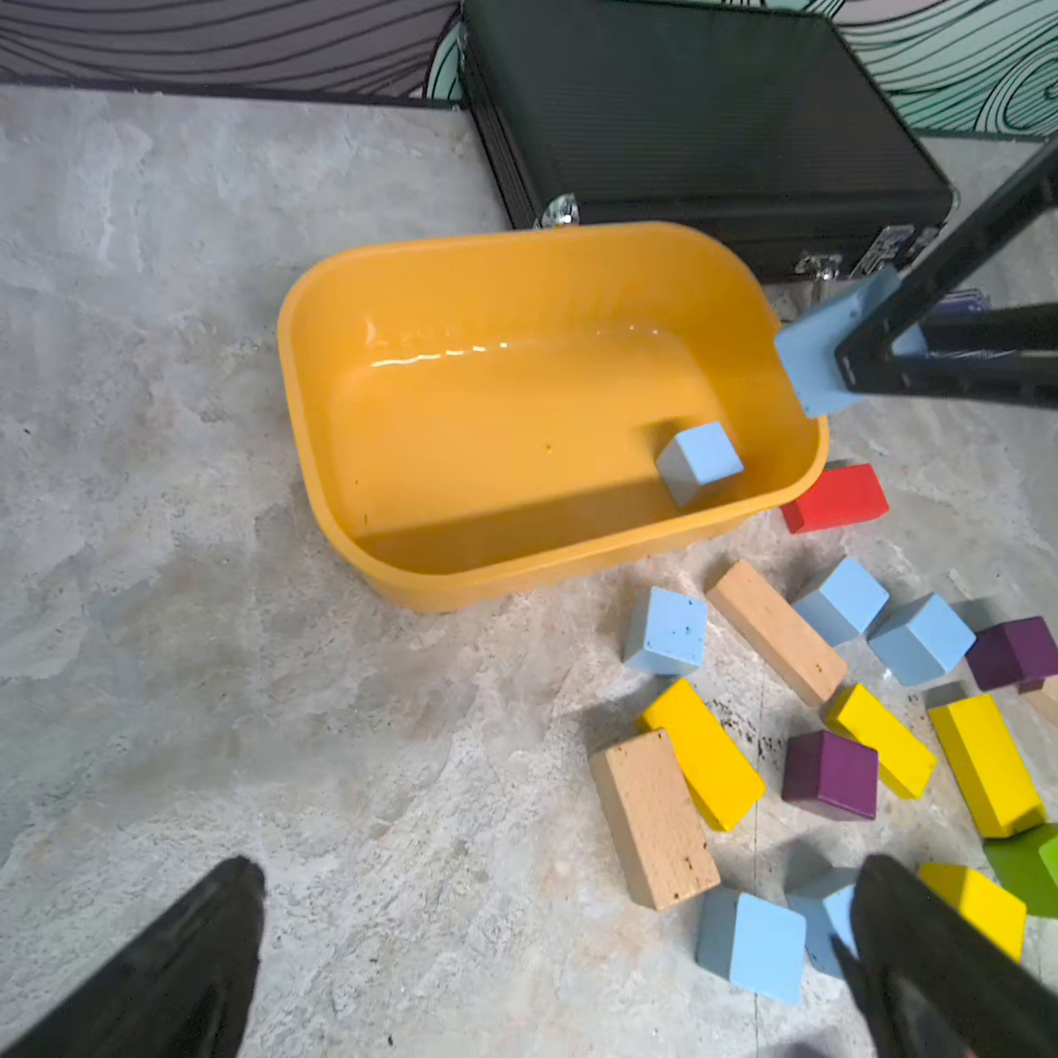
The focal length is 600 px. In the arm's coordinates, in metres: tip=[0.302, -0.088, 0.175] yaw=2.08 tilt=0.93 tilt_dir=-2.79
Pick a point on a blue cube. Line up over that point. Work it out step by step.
Blue cube: pixel (752, 935)
Where the gripper would land: (477, 852)
Offset right in the image ≈ 0.105 m
Offset up in the image ≈ -0.028 m
Image right, in the arm's axes = (cos(yaw), sin(yaw)) = (cos(2.08), sin(2.08)) = (-0.487, 0.873)
Image up, in the arm's axes = (-sin(yaw), cos(yaw)) = (-0.873, -0.487)
Move = offset right × image right + offset up × image up = 0.105 × (-0.487, 0.873) + (-0.028) × (-0.873, -0.487) = (-0.027, 0.105) m
Goal = tip + move = (0.302, -0.088) + (-0.027, 0.105) = (0.275, 0.017) m
Distance to move = √((-0.027)² + 0.105²) = 0.108 m
Already lined up (within 0.02 m)? 0.108 ≥ 0.02, so no
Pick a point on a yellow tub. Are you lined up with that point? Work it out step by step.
Yellow tub: pixel (499, 368)
Where the gripper would land: (477, 852)
Offset right in the image ≈ 0.000 m
Offset up in the image ≈ 0.232 m
Image right, in the arm's axes = (cos(yaw), sin(yaw)) = (cos(2.08), sin(2.08)) = (-0.487, 0.873)
Image up, in the arm's axes = (-sin(yaw), cos(yaw)) = (-0.873, -0.487)
Move = offset right × image right + offset up × image up = 0.000 × (-0.487, 0.873) + 0.232 × (-0.873, -0.487) = (-0.203, -0.113) m
Goal = tip + move = (0.302, -0.088) + (-0.203, -0.113) = (0.099, -0.201) m
Distance to move = √((-0.203)² + (-0.113)²) = 0.232 m
Lined up (within 0.02 m)? 0.232 ≥ 0.02, so no
